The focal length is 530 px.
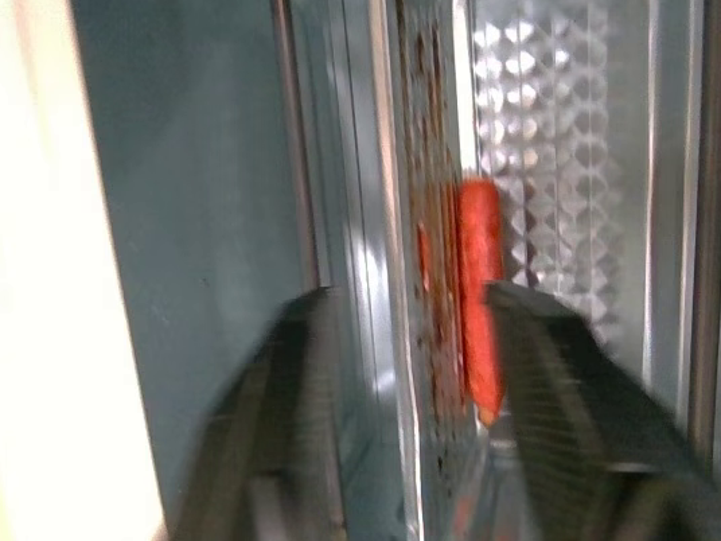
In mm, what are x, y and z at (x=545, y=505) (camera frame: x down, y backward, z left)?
(32, -73, -25)

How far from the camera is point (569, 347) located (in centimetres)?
7.4

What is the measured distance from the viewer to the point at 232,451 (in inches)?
2.51

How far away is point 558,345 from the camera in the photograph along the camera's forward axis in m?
0.075

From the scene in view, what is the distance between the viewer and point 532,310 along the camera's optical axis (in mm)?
82

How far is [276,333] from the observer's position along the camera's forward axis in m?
0.082

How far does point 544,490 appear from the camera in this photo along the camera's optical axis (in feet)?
0.239

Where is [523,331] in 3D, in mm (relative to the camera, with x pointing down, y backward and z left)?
(9, -79, -24)

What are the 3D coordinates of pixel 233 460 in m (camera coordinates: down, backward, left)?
(0.022, -0.063, 0.015)

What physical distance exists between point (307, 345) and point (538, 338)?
0.033 metres

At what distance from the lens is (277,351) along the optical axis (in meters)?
0.078

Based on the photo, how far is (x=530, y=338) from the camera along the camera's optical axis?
77 millimetres

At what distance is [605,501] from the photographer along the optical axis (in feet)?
0.199
